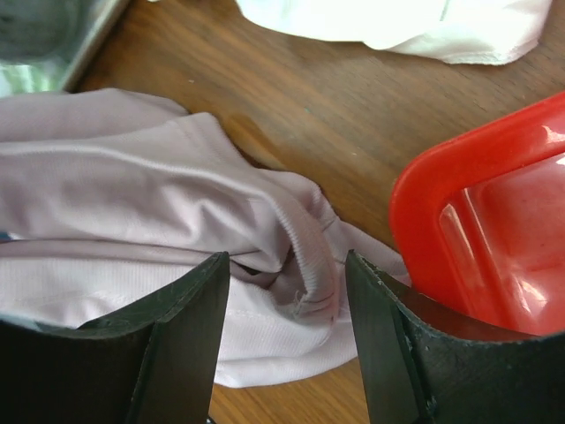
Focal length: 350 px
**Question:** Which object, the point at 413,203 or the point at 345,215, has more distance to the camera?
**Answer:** the point at 345,215

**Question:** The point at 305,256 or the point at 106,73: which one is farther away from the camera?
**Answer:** the point at 106,73

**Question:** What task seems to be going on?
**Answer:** Handling a piece of fabric, perhaps folding it or picking it up

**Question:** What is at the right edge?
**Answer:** A shiny red plastic bin

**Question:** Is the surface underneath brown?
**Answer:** Yes, it's brown and wood-like

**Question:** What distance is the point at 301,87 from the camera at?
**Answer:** around 7.4 inches

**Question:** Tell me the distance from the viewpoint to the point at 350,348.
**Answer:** around 7.8 inches

